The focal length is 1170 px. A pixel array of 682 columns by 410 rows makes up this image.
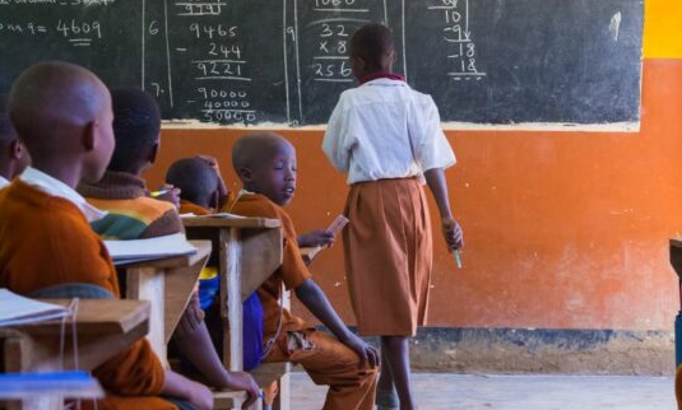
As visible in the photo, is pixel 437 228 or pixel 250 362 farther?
pixel 437 228

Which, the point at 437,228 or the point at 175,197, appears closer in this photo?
the point at 175,197

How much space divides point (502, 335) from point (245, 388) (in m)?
3.01

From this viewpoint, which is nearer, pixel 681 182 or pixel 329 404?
pixel 329 404

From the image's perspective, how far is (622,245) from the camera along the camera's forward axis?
5.58 m

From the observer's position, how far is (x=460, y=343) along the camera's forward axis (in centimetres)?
570

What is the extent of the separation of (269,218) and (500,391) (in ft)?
7.66

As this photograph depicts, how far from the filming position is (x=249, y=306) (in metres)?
3.35

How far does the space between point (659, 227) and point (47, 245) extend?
413 cm

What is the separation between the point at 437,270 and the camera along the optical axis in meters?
5.71

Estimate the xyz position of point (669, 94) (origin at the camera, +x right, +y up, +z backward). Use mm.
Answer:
(1563, 523, -5503)

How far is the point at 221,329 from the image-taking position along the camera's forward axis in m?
3.19

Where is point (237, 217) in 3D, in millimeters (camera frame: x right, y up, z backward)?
(-267, -31, -3063)

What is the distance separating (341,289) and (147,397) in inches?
143

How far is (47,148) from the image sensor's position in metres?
2.09

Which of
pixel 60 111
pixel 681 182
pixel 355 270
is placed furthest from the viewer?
pixel 681 182

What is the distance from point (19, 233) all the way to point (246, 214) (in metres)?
1.44

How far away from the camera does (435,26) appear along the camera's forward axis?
5609mm

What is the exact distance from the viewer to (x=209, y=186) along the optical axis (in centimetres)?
361

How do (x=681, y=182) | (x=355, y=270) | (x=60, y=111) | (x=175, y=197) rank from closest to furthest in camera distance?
(x=60, y=111) → (x=175, y=197) → (x=355, y=270) → (x=681, y=182)

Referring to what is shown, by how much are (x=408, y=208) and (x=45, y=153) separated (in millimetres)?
2403

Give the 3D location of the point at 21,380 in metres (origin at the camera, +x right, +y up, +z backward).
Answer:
(-0.34, -0.18, -1.26)

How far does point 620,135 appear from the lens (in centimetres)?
556
